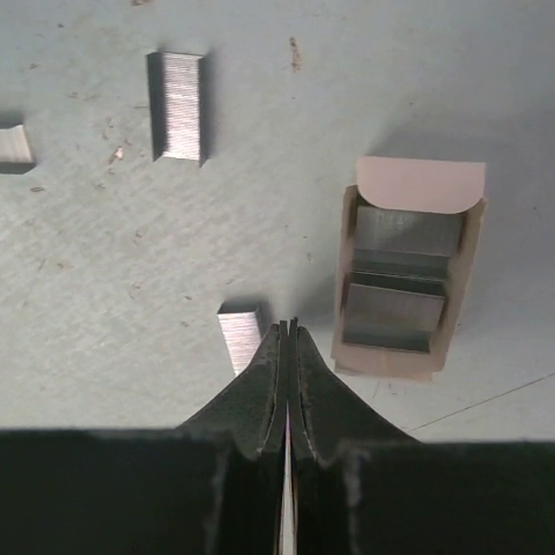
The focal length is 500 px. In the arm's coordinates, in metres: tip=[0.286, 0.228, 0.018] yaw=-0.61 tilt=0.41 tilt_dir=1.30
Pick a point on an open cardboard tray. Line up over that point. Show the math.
Open cardboard tray: at (409, 278)
Spot straight below the gripper: (291, 320)
Error right in the picture ≈ 0.033 m
Error up in the picture ≈ 0.021 m
Picture right, in the arm's axes = (cos(yaw), sin(yaw)) = (cos(-0.61), sin(-0.61)) = (0.820, -0.573)
Picture up, in the arm's axes = (-sin(yaw), cos(yaw)) = (0.573, 0.820)
Move = error right × picture right + error up × picture up = 0.033 × (0.820, -0.573) + 0.021 × (0.573, 0.820) = (0.039, -0.002) m
New position = tip + move = (0.286, 0.228) + (0.039, -0.002) = (0.325, 0.226) m
Length of the move = √(0.039² + (-0.002)²) = 0.039 m
Lined up before moving (within 0.02 m)? 0.039 ≥ 0.02, so no
